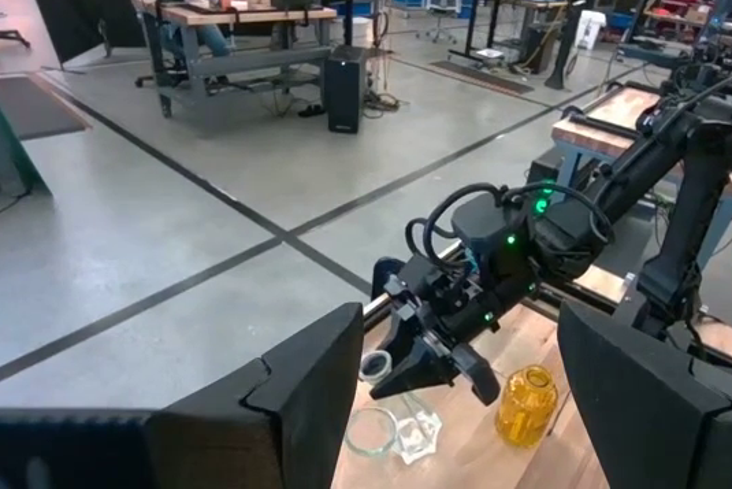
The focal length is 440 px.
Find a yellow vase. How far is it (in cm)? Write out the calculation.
Pixel: (528, 402)
Opposite edges: (510, 441), (543, 369)
Apparent span = √((543 - 510)² + (441 - 369)²) = 79 px
Physical span ≈ 9.6 cm
Distance = focal length × physical span / apparent span = 440 × 9.6 / 79 = 53.5 cm
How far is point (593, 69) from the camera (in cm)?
575.6
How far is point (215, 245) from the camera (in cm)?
227.6
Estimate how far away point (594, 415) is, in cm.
8.9
